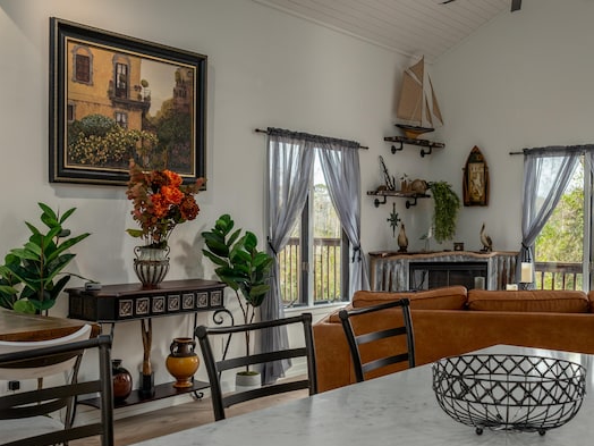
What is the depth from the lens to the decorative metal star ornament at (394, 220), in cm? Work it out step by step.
Edges: (394, 202), (394, 237)
Real span across the line of sight ≈ 39.2 cm
Span in pixels = 237 - 202 = 35 px
Focal length ≈ 680 px
Distance from the camera = focal length * real span / span in pixels = 680 * 39.2 / 35 = 761.6 cm
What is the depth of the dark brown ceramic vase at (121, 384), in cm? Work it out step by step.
Edges: (117, 358), (120, 403)
Real span across the line of sight ≈ 30.0 cm
Span in pixels = sqrt((120 - 117)^2 + (403 - 358)^2) = 45 px
Distance from the camera = focal length * real span / span in pixels = 680 * 30.0 / 45 = 453.3 cm
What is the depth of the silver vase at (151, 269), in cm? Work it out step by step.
Edges: (150, 245), (150, 288)
Real span across the line of sight ≈ 29.6 cm
Span in pixels = 288 - 245 = 43 px
Distance from the camera = focal length * real span / span in pixels = 680 * 29.6 / 43 = 468.1 cm
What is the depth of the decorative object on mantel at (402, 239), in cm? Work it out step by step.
Edges: (403, 222), (403, 252)
Real span across the line of sight ≈ 32.4 cm
Span in pixels = 252 - 222 = 30 px
Distance from the camera = focal length * real span / span in pixels = 680 * 32.4 / 30 = 734.4 cm
